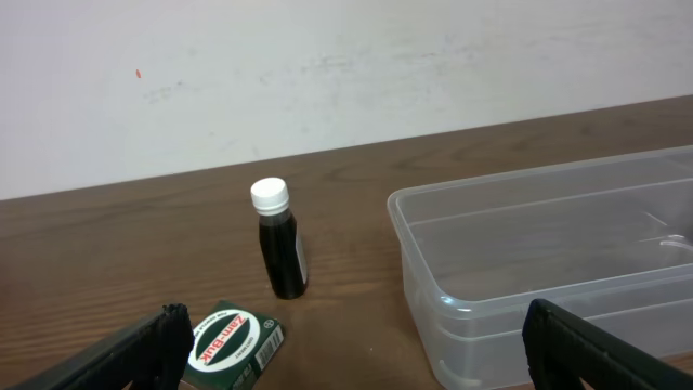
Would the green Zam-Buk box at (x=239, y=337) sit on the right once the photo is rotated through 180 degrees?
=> yes
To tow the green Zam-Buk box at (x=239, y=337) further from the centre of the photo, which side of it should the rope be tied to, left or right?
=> left
